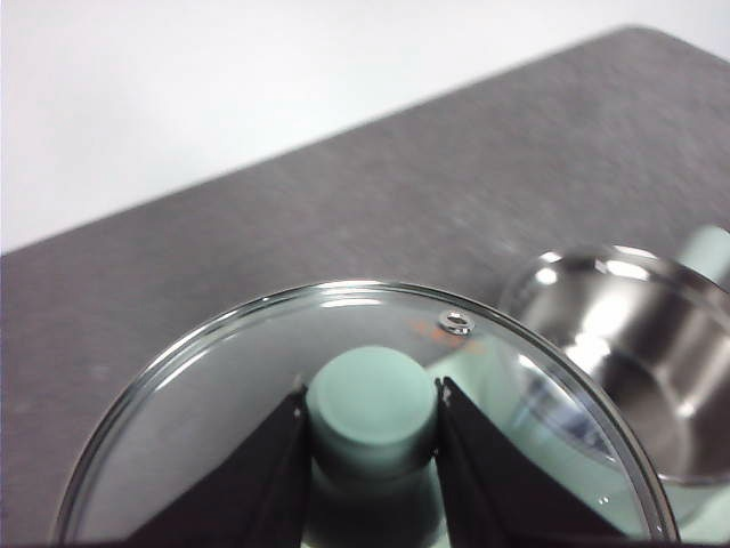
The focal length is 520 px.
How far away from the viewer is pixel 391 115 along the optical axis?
0.71 metres

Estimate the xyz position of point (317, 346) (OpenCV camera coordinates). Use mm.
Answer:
(-19, 24, 171)

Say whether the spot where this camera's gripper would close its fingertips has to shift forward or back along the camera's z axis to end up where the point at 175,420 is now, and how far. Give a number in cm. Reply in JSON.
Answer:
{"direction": "forward", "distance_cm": 2.3}

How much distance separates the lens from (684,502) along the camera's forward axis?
0.897ft

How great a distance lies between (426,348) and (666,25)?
3.357 feet

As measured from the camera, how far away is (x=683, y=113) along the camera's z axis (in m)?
0.70

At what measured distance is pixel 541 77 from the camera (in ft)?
2.52

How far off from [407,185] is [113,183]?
32.8cm

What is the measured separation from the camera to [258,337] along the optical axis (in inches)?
6.82

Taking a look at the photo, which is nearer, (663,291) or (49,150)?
(663,291)

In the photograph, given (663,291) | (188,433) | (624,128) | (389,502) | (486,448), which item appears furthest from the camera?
(624,128)

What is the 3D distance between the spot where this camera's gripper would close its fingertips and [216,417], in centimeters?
5.5

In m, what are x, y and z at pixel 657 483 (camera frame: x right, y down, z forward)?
(0.077, 0.056, 0.141)

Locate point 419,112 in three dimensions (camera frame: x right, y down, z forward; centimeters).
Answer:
(6.3, -22.4, 71.6)

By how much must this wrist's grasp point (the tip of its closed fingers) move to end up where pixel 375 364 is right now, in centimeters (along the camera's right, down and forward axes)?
(0.1, -0.7, -2.1)

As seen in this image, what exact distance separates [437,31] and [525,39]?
17.2 centimetres

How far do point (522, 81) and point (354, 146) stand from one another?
11.21 inches

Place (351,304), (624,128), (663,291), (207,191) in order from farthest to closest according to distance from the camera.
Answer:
(624,128)
(207,191)
(663,291)
(351,304)

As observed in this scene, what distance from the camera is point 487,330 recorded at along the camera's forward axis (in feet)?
0.57

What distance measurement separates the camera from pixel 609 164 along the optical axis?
2.086 ft

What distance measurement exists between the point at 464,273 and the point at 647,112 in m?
0.40

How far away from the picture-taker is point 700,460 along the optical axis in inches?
13.18

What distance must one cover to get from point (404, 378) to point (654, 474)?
0.09m

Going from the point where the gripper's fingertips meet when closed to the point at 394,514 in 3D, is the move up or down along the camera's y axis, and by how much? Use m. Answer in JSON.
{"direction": "down", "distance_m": 0.024}

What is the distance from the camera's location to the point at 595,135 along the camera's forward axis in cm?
67.5

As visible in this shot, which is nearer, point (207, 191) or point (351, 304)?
point (351, 304)

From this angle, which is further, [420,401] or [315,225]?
[315,225]
